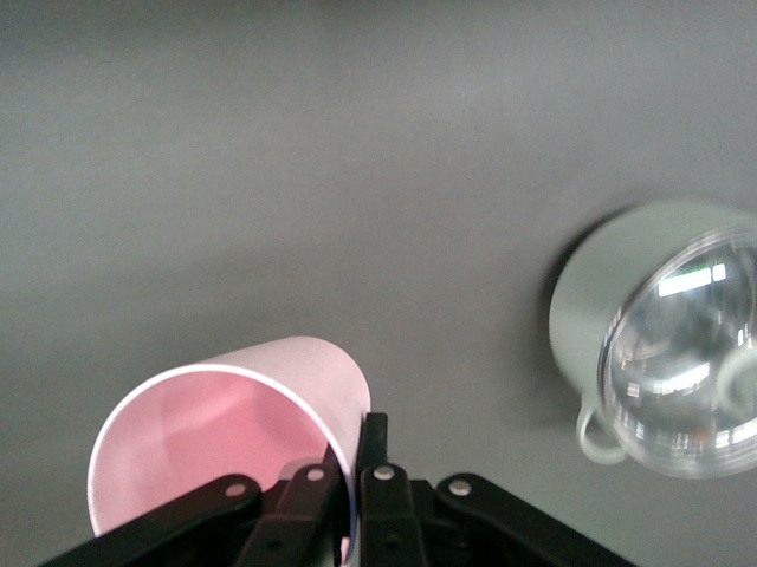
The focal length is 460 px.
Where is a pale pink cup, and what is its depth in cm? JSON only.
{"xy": [256, 412], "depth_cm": 20.2}
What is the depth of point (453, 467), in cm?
59.3
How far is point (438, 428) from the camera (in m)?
0.571
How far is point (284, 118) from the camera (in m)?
0.439
